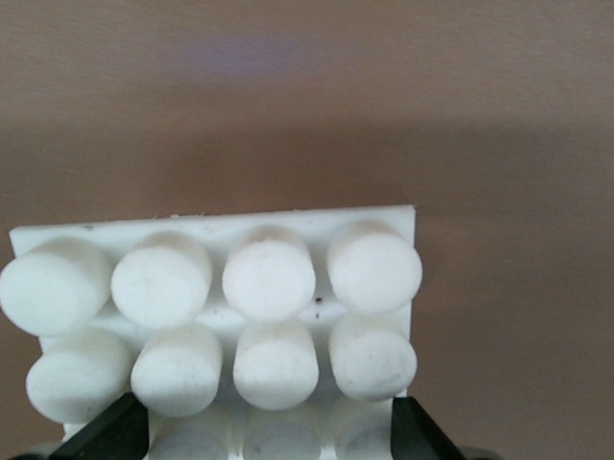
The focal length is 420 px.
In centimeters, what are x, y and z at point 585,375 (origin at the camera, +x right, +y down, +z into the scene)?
(11.1, 5.8, 16.6)

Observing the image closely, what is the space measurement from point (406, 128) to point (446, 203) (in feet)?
0.095

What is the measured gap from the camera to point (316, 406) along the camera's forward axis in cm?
14.7

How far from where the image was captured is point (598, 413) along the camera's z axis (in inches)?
6.78

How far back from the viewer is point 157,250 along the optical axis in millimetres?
117

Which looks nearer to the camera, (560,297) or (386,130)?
(386,130)

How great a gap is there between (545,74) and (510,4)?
0.024 meters

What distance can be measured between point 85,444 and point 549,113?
168 mm

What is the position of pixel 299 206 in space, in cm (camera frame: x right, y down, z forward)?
(-0.3, -0.8, 13.9)

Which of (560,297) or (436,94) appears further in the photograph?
(560,297)

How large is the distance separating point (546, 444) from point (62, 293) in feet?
0.635

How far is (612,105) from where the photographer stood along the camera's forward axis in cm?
13.6

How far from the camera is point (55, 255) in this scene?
0.115 metres

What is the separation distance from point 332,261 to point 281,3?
2.96 inches

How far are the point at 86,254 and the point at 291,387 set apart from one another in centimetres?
7.3

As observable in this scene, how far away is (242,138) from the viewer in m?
0.132

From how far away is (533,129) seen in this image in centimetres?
13.7

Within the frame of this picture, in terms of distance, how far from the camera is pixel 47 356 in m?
0.124

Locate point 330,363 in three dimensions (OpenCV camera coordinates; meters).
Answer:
(0.008, 0.046, 0.143)

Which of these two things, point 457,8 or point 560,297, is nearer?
point 457,8

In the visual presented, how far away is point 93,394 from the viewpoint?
126mm
